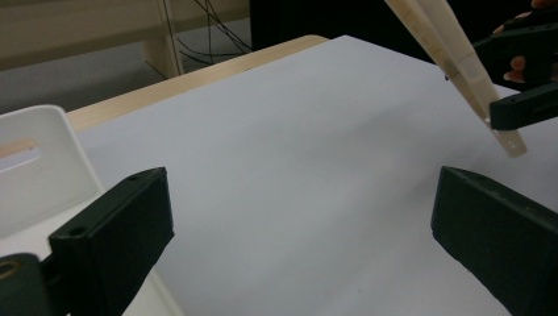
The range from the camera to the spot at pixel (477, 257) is 78 mm.
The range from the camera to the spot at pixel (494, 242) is 73 mm.
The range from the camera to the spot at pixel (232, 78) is 471 mm.
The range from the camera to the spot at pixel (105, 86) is 1799 mm.
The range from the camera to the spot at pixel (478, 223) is 77 mm.
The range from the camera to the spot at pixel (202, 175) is 302 mm.
